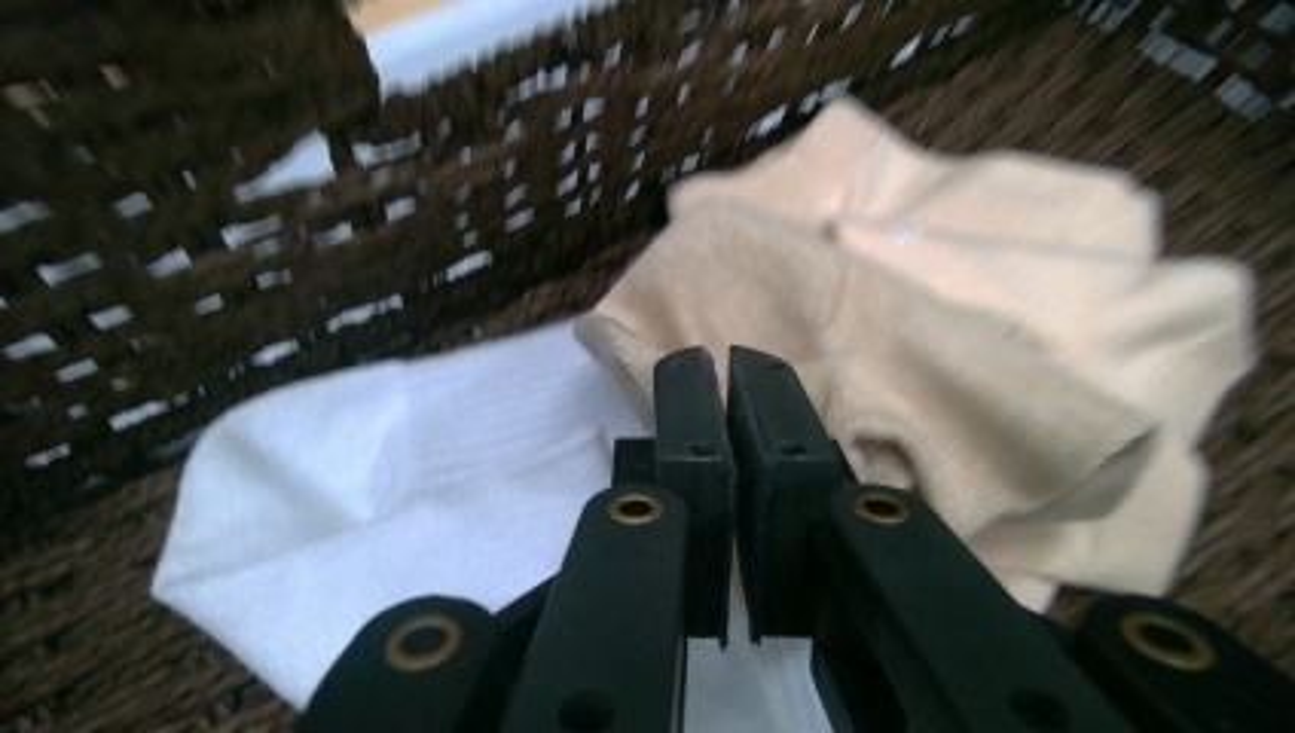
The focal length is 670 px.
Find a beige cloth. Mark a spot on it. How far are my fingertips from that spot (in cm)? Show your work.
Where the fingertips would meet: pixel (704, 410), depth ≈ 11.4 cm
Beige cloth: pixel (1018, 358), depth ≈ 11.2 cm
Forward = object depth - fingertip depth = 11.2 - 11.4 = -0.2 cm
Right of the fingertips ≈ 5.3 cm
Down from the fingertips ≈ -0.9 cm
Straight-line distance = √(forward² + right² + down²) = √((-0.2)² + 5.3² + (-0.9)²) = 5.4 cm
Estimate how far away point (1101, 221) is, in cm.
16.4
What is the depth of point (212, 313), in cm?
13.3
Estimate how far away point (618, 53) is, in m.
0.140
